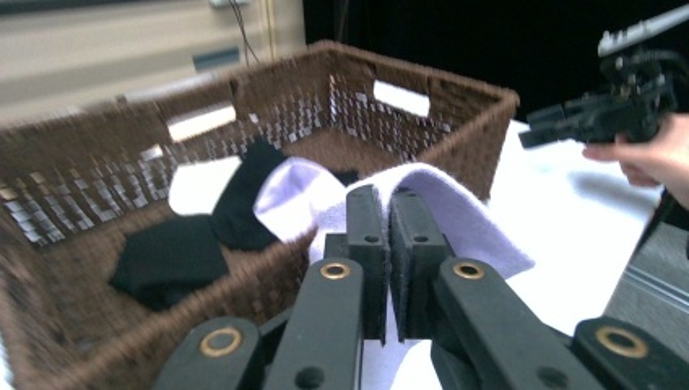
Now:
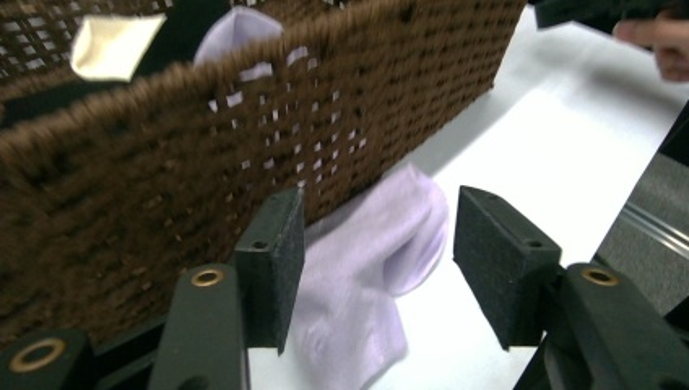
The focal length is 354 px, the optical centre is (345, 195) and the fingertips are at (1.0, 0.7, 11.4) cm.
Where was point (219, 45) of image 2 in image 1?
[278, 187]
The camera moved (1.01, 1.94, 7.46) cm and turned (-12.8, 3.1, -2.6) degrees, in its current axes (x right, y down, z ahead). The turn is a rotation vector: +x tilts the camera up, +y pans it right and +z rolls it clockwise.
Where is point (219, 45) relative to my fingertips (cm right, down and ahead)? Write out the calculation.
In image 1: (278, 187)
Lens distortion: small
With the camera's turn undone = (278, 187) rotated by (12.8, -3.1, 2.6) degrees = (258, 102)
Parallax in y = 102 - 45 = 57 px
Pixels from centre = 102 - 195 = -93 px
Depth = (focal length · move down - pixels from centre · move ahead) / parallax = (354 · 1.94 - (-93) · 7.46) / 57 = (686.76 - (-693.78)) / 57 = 1380.54 / 57 = 24.2 cm
Right of the camera = (x - centre x) · depth / focal length = (219 - 345) · 24.2 / 354 = -8.6 cm
Down from the camera = (y - centre y) · depth / focal length = (45 - 195) · 24.2 / 354 = -10.3 cm
Offset = (right, down, depth) - fingertips = (-8.6, -10.3, 24.2) - (1.0, 0.7, 11.4) = (-9.6, -11.0, 12.8) cm
Between the fingers? no
